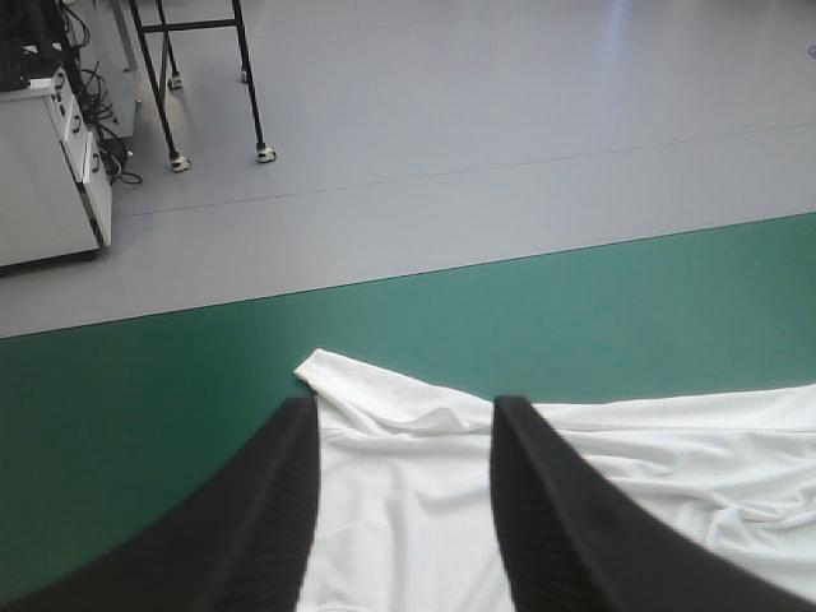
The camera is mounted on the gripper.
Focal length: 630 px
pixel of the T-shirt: x=421, y=509
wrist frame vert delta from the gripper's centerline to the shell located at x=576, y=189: Can't see any shell.
